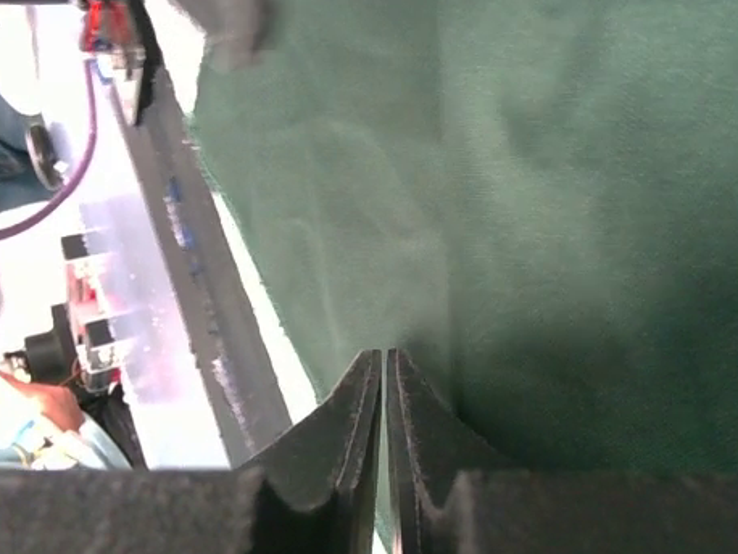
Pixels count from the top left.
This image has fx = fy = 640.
Between the spot at [129, 253] and the spot at [321, 488], the one closer to the camera is the spot at [321, 488].
Comparing the spot at [352, 293] with the spot at [395, 234], the nearer to the camera is the spot at [395, 234].
Relative to the camera, the spot at [321, 427] sits at a depth of 10 cm.
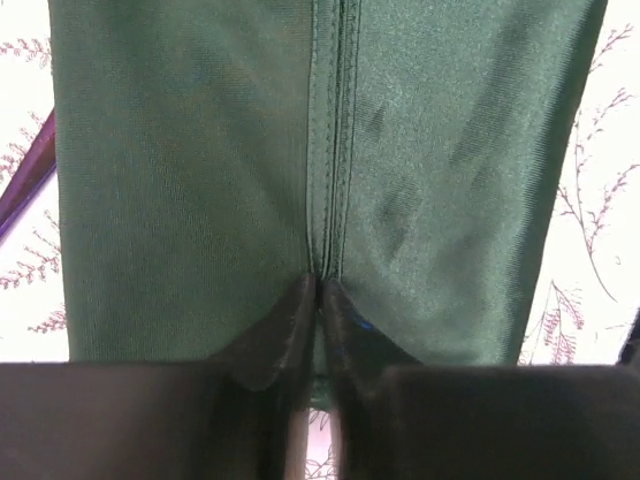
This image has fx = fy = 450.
Comparing the spot at [513, 17] with the spot at [619, 359], the nearer to the camera is the spot at [513, 17].
Relative to the camera, the spot at [488, 168] sits at a depth of 14 cm.
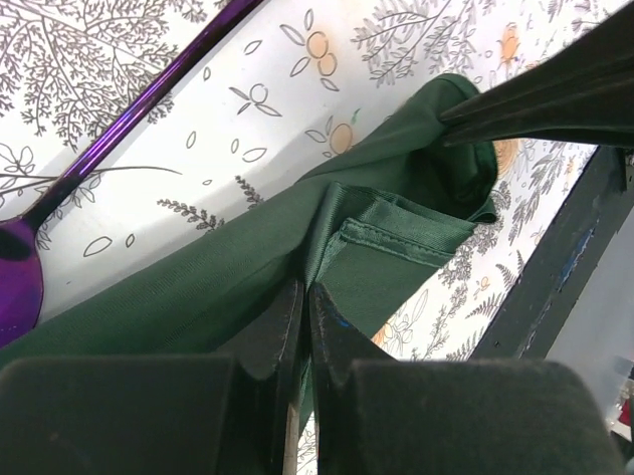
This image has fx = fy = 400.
Comparing the spot at [535, 183] with the spot at [604, 45], the nearer to the camera is the spot at [604, 45].
Relative to the camera, the spot at [116, 123] sits at a depth of 11 cm.
